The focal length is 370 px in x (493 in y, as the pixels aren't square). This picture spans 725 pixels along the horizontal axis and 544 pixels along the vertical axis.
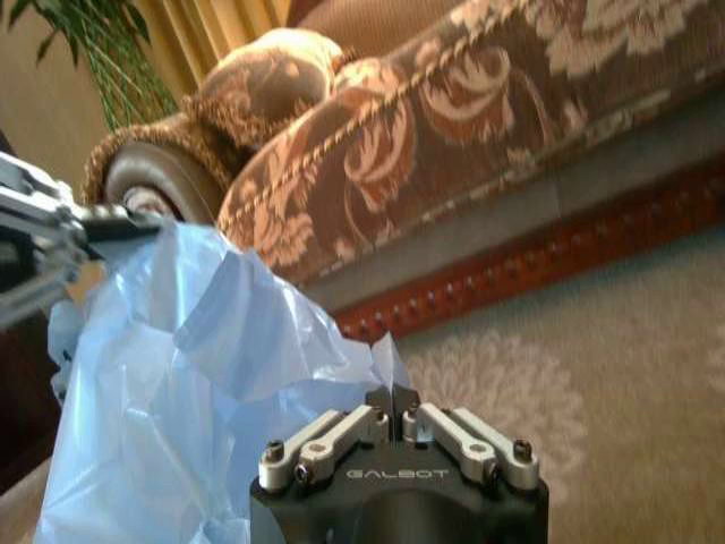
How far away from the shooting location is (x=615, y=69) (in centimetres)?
49.5

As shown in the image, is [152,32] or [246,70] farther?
[152,32]

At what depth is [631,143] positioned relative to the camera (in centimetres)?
59.5

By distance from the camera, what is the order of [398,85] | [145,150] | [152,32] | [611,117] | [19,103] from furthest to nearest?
[152,32] > [19,103] > [145,150] > [398,85] > [611,117]

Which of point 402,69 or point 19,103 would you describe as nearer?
point 402,69

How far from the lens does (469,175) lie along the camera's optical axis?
58.2cm

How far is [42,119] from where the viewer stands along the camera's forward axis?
6.461 feet

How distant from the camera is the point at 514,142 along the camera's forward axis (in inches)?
21.70

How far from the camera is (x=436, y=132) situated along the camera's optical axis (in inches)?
22.88

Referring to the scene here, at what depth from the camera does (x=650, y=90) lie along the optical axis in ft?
1.607

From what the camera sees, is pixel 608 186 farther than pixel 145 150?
No

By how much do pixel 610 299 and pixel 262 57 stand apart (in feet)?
2.768

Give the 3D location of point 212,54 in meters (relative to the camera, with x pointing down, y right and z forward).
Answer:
(-1.093, -1.000, 2.384)

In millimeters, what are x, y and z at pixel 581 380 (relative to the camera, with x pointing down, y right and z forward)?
(126, 358, 608)

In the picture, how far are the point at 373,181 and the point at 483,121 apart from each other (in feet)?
0.618

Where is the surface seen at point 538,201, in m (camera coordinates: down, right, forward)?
(-0.105, 0.309, 0.657)

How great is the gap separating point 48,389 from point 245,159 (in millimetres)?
1574

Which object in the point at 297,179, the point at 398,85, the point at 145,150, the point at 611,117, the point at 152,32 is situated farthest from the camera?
the point at 152,32

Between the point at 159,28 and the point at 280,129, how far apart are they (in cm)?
200.0

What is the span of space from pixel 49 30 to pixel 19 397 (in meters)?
1.367

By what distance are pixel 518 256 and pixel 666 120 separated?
10.56 inches

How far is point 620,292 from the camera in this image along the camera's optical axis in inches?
27.77

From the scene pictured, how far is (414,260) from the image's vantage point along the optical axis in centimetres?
75.0
